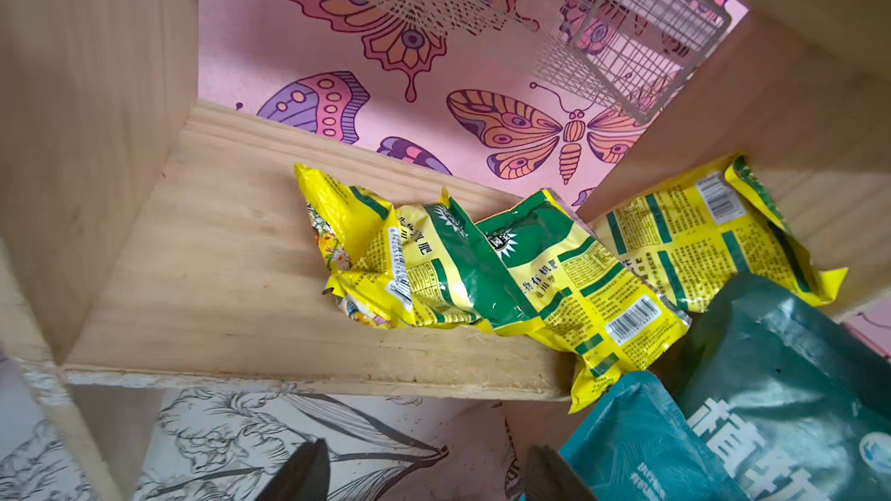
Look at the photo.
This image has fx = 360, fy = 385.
**Question:** Going by the image alone, is the yellow-and-green plastic fertilizer bag near (400, 255) on the right or the left of the yellow fertilizer bag near (703, 231)?
**Answer:** left

**Question:** If the barcode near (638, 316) were slid to the yellow fertilizer bag near (703, 231), which way would it move in the image, down or up?
**Answer:** up

**Question:** To line up with the gripper, should the barcode travel right or left across the picture?
**Answer:** left

**Question:** When the yellow-and-green plastic fertilizer bag near (400, 255) is moved over to the barcode, does it end up farther from the camera or closer to it?
**Answer:** farther

